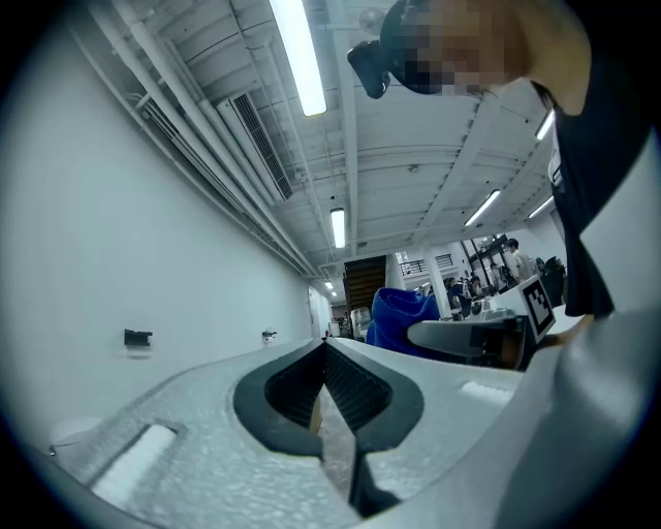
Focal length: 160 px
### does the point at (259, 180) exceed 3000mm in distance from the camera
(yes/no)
No.

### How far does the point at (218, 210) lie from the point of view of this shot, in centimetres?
168cm.

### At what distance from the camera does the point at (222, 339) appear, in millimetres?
1365mm.

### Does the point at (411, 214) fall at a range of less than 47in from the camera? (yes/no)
No.

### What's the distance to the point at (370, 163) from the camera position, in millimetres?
1807mm.

